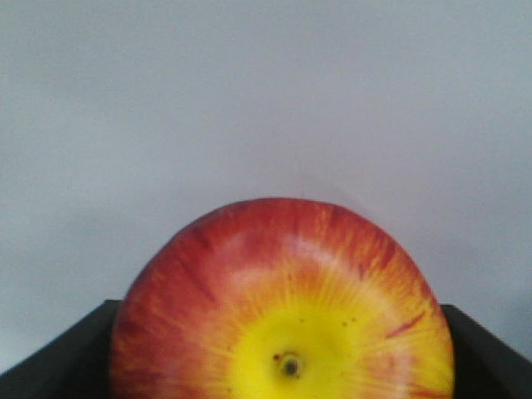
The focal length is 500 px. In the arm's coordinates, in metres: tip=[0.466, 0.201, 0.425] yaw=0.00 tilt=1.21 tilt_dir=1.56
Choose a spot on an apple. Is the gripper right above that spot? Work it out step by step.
Apple: at (284, 330)
Where the gripper would land: (279, 336)
Offset right in the image ≈ 0.000 m
Offset up in the image ≈ -0.016 m
Image right, in the arm's axes = (cos(yaw), sin(yaw)) = (cos(0.00), sin(0.00)) = (1.000, 0.000)
Image up, in the arm's axes = (-sin(yaw), cos(yaw)) = (0.000, 1.000)
Move = offset right × image right + offset up × image up = 0.000 × (1.000, 0.000) + (-0.016) × (0.000, 1.000) = (0.000, -0.016) m
Goal = tip + move = (0.466, 0.201) + (0.000, -0.016) = (0.466, 0.185) m
Distance to move = √(0.000² + (-0.016)²) = 0.016 m
Lined up (within 0.02 m)? 0.016 < 0.02, so yes
